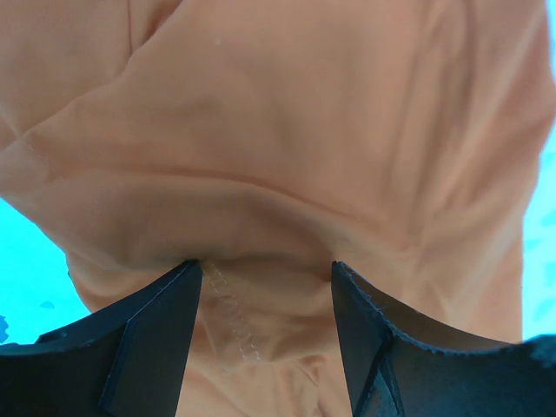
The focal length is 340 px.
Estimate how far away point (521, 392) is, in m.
0.04
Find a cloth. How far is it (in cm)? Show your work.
Location: (287, 130)
Endpoints: (15, 208), (526, 208)
Apparent size = 526 - 15 = 511 px
Real size ~ 22.4 cm
Depth = focal length * real size / apparent size = 340 * 22.4 / 511 = 14.9 cm
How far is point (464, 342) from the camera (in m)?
0.06
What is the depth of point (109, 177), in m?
0.13
